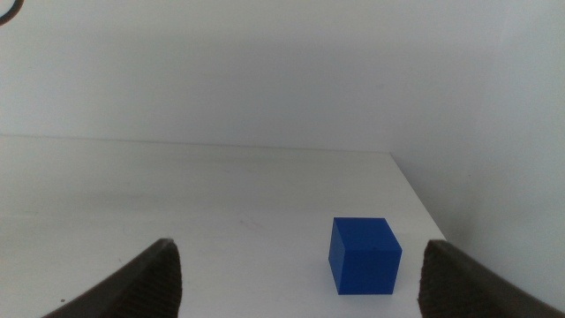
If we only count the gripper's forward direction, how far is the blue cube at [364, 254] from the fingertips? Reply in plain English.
Projected onto the approach axis, the distance from the fingertips to the blue cube at [364, 254] comes to 188 millimeters.
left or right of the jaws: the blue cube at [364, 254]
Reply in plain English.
To grasp the blue cube at [364, 254], the jaws have to slide right.
